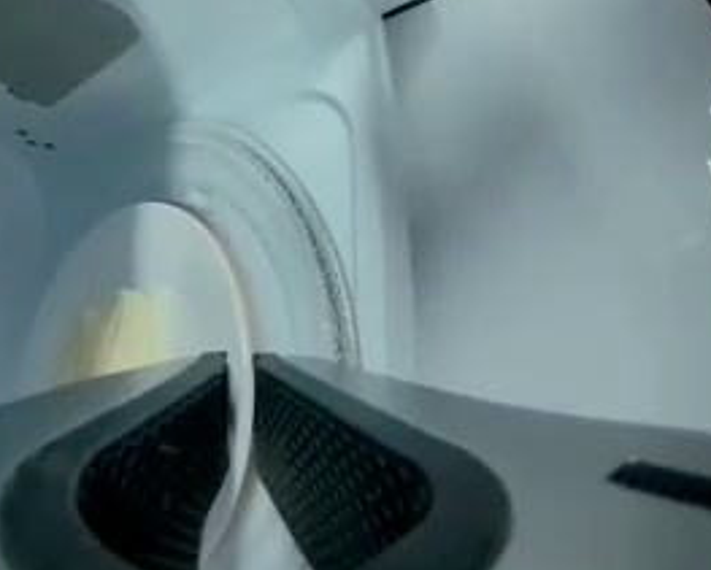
If I drew a straight line from the plate at column 177, row 287 to point column 558, row 117, how long would it be (inches)? No need to be exact. Use a full sentence.
Answer: In the real scene, the plate at column 177, row 287 and point column 558, row 117 are separated by 6 in, point to point.
If I drew a straight line from point column 217, row 249 to point column 452, row 328, how long would it be (inches)? No need to be exact. Use a full sentence.
Answer: In the real scene, point column 217, row 249 and point column 452, row 328 are separated by 4 in, point to point.
If I drew a straight line from point column 579, row 314 to point column 58, row 20, how long would it be (inches)? No need to be exact. Use a full sentence.
Answer: In the real scene, point column 579, row 314 and point column 58, row 20 are separated by 9 in, point to point.
If I drew a straight line from point column 558, row 12 to point column 158, row 60, how long would it be (inches)? No need to be exact. Use a full sentence.
Answer: In the real scene, point column 558, row 12 and point column 158, row 60 are separated by 7 in, point to point.
